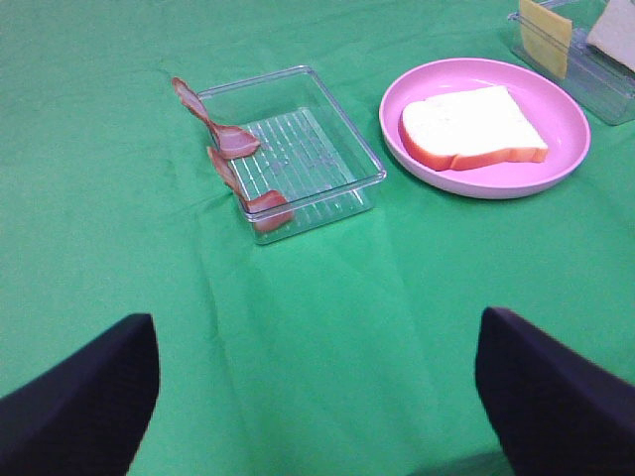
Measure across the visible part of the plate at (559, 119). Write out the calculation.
True size ≈ 20.8 cm
Edges: (380, 108), (588, 149)
Apparent size = √((588 - 380)² + (149 - 108)²) = 212 px
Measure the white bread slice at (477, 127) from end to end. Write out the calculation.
True size ≈ 13.0 cm
Edges: (400, 136), (529, 122)
Apparent size = √((529 - 400)² + (136 - 122)²) = 130 px
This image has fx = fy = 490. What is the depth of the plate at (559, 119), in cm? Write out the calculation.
Depth = focal length × true size / apparent size = 490 × 20.8 / 212 = 48.1 cm
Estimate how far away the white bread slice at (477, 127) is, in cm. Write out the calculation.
Depth = focal length × true size / apparent size = 490 × 13.0 / 130 = 49.0 cm
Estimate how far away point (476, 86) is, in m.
0.575
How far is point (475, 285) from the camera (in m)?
0.415
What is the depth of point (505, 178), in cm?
48.9
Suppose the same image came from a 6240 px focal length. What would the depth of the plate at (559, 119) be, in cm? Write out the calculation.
Depth = focal length × true size / apparent size = 6240 × 20.8 / 212 = 612.2 cm
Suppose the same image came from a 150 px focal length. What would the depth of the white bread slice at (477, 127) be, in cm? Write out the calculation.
Depth = focal length × true size / apparent size = 150 × 13.0 / 130 = 15.0 cm
